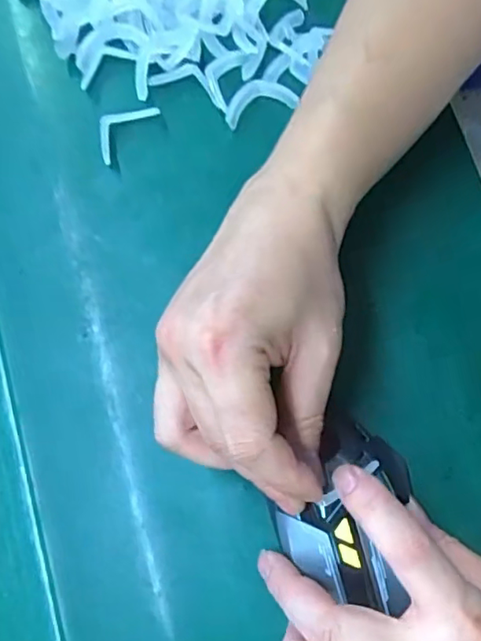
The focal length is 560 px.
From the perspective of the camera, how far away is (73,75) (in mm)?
404

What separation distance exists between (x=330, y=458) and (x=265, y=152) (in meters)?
0.205

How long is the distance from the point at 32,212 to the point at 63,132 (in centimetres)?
5.6

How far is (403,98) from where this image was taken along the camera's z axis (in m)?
0.293

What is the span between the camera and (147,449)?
1.017 ft

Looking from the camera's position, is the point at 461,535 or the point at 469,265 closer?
the point at 461,535

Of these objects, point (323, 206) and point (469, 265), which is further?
point (469, 265)

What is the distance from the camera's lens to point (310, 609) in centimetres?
22.4

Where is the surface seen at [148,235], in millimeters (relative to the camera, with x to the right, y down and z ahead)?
(-50, -45, 356)

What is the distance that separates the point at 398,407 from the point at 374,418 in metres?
0.017

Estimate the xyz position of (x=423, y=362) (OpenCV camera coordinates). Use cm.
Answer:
(11.0, 2.7, 32.0)

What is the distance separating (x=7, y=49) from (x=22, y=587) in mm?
332

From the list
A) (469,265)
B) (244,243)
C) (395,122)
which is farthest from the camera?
(469,265)

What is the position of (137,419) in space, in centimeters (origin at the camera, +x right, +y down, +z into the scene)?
(-5.4, 5.8, 31.7)

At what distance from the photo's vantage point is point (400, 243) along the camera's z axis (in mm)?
333

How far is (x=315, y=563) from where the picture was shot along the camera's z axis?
0.252 meters

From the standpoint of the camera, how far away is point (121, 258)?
1.153 ft

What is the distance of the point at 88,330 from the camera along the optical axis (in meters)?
0.336

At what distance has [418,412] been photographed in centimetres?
30.2

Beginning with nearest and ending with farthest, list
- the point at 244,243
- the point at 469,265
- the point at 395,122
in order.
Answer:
1. the point at 244,243
2. the point at 395,122
3. the point at 469,265

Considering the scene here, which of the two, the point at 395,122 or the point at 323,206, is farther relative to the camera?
the point at 395,122

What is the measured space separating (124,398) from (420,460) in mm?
166
